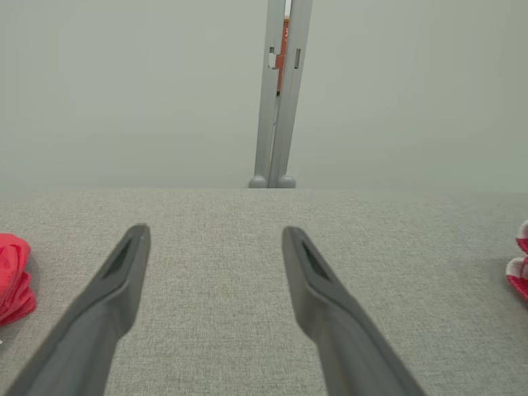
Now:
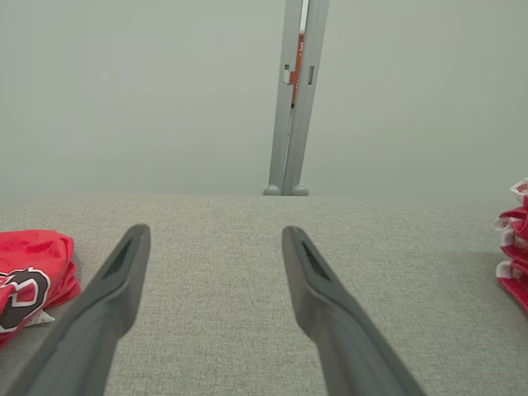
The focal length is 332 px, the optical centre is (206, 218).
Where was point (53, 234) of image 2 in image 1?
[8, 238]
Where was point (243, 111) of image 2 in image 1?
[226, 98]
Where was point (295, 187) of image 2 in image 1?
[282, 178]
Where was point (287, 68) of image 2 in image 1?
[272, 51]
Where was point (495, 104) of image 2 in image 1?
[485, 90]
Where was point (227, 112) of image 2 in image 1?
[210, 99]
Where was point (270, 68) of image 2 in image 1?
[254, 53]
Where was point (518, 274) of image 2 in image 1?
out of view
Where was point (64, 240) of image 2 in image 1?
[17, 247]
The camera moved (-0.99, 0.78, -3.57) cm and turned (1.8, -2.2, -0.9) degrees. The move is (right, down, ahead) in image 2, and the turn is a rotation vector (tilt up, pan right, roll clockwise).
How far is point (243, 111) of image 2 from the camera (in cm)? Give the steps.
Match in image 1: (226, 98)
Lens distortion: small
Without the rotation = (226, 98) rotated by (-1.8, 2.2, 0.9) degrees = (240, 110)
Disparity in x = 240 - 243 = -3 px, too small to triangulate
Estimated depth ≈ 70.4 cm
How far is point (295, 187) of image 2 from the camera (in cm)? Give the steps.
Match in image 1: (282, 178)
Lens distortion: small
Without the rotation = (282, 178) rotated by (-1.8, 2.2, 0.9) degrees = (296, 190)
Disparity in y = 190 - 187 = 3 px, too small to triangulate
Estimated depth ≈ 79.4 cm
